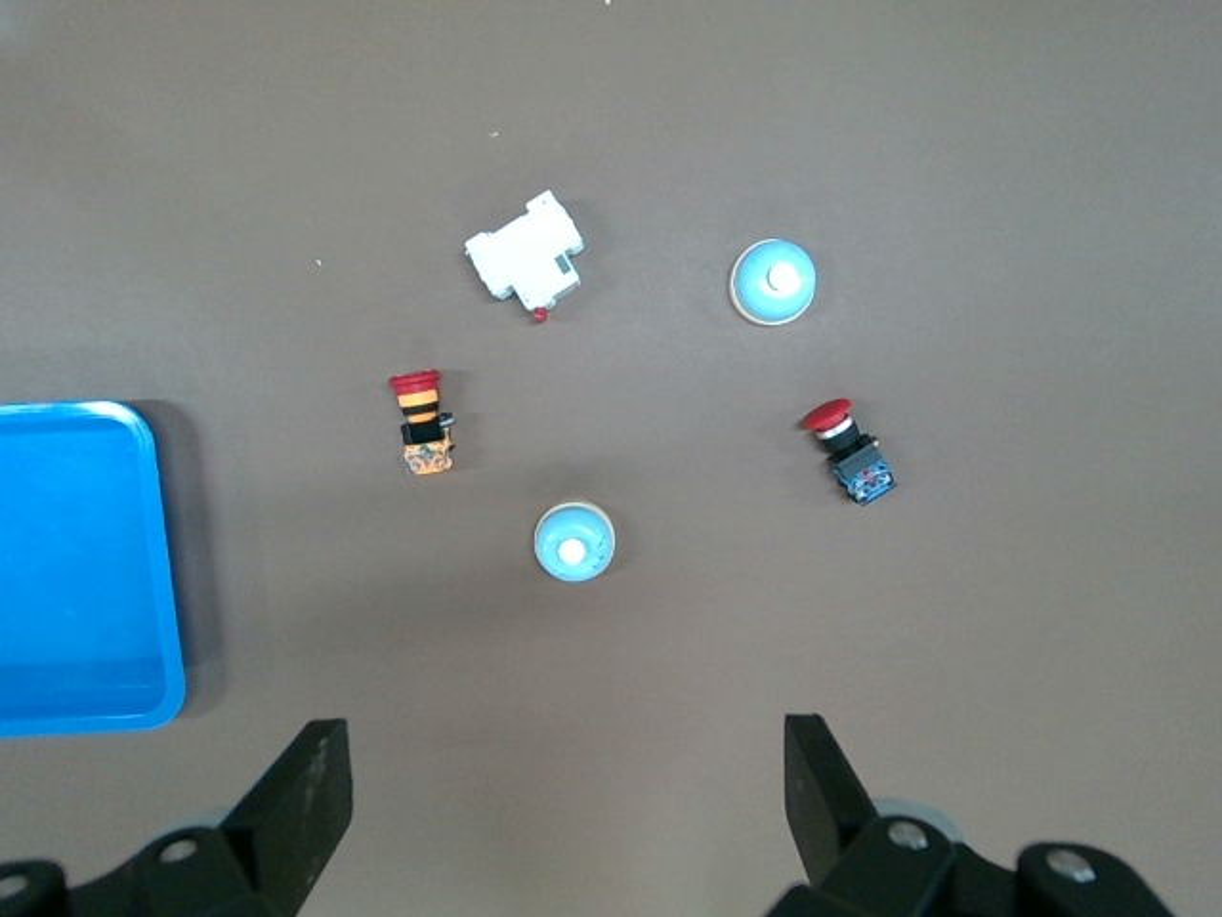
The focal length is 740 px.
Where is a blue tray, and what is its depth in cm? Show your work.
Pixel: (90, 654)
Opposite edges: (92, 402), (92, 730)
Span in pixels = 730 - 402 = 328 px
Actual span ≈ 26.2 cm
Depth = focal length * actual span / span in pixels = 740 * 26.2 / 328 = 59.1 cm
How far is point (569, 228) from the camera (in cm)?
53.2
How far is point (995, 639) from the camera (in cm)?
60.1
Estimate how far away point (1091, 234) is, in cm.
56.1
